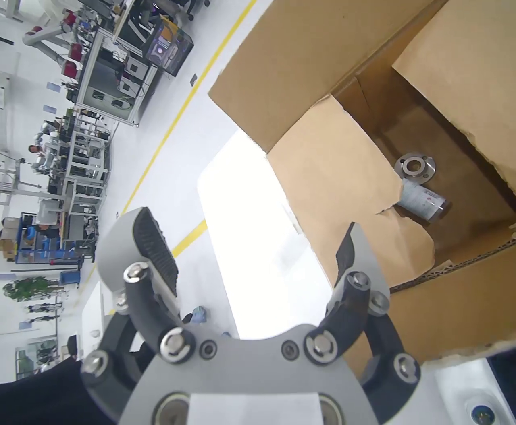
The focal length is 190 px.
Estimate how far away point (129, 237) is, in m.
0.089
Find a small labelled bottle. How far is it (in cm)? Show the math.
Position in the image: (423, 203)
Endpoints: (414, 213), (427, 189)
Apparent span = sqrt((427 - 414)^2 + (213 - 189)^2) = 27 px
Actual span: about 3.8 cm
Distance = focal length * actual span / apparent span = 190 * 3.8 / 27 = 26.7 cm
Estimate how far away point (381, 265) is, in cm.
18.7
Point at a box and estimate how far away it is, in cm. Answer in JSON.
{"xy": [333, 149], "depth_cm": 23.0}
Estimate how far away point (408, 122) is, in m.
0.311
